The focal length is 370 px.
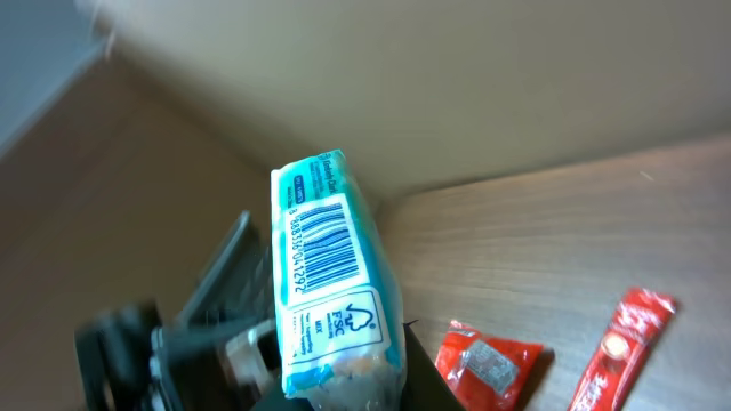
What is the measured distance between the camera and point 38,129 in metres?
0.734

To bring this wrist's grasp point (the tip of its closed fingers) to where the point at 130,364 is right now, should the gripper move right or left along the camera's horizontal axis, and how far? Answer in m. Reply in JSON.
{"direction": "left", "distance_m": 0.205}

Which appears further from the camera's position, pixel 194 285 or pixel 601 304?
pixel 194 285

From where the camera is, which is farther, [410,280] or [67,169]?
[67,169]

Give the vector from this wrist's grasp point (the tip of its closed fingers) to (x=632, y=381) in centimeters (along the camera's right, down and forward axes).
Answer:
(19.9, 9.6, 17.5)

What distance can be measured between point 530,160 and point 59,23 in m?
1.007

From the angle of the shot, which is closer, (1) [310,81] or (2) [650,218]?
(2) [650,218]

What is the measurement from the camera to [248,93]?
2.534ft

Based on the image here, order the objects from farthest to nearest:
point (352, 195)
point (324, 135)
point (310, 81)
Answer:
point (324, 135), point (310, 81), point (352, 195)

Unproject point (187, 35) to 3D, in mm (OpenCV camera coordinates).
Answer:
(-322, -313, 681)

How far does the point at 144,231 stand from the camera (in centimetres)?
78.3

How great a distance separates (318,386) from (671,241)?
358 mm

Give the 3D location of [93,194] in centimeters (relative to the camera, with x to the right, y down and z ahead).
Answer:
(-55.2, -2.1, 75.5)

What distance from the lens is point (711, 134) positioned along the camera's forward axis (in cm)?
32.7

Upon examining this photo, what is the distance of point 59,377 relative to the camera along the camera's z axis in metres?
0.703

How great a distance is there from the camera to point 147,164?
2.628 ft

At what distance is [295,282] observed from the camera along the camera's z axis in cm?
7.8

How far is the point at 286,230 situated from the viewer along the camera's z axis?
0.295ft

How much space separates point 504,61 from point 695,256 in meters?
0.238

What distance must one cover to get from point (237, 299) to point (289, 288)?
46.1cm

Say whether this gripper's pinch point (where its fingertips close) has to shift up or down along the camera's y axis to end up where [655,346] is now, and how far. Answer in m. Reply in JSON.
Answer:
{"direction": "down", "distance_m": 0.070}

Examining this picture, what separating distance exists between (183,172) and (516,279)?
72.1 centimetres

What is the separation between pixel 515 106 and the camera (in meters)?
0.431

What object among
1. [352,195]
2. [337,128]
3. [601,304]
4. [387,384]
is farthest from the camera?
[337,128]

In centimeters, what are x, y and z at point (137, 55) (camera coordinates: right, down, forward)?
(-50.5, -33.7, 82.7)

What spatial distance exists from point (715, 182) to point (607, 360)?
6.78 inches

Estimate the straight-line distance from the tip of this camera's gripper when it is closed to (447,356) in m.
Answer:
0.288
